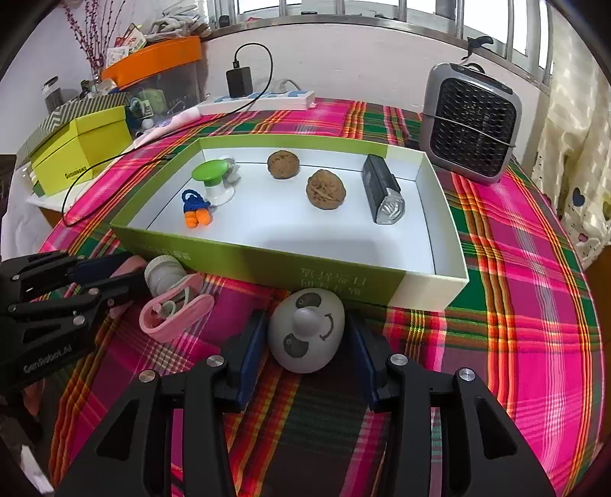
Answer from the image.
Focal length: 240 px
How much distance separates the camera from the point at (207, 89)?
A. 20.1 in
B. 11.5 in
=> A
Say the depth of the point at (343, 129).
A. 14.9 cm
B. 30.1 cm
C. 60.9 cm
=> B
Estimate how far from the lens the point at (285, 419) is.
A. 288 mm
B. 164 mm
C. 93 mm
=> C
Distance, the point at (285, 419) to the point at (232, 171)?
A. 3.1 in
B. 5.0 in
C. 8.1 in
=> C
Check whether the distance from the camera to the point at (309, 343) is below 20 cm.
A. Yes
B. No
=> A
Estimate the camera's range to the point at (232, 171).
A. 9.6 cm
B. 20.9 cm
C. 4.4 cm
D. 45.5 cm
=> B
